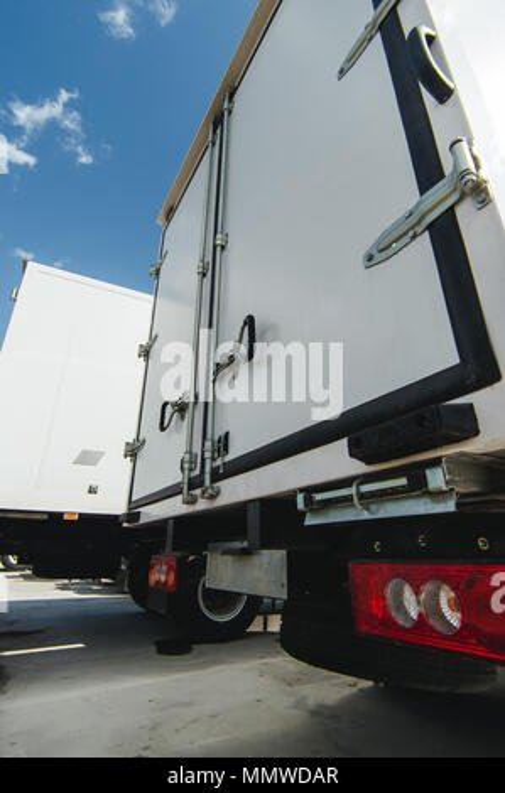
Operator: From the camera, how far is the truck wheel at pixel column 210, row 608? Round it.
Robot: 2.96m.
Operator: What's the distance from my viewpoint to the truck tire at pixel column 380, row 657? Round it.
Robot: 1.15m.
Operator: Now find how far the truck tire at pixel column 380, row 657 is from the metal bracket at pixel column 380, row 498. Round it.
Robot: 0.39m.
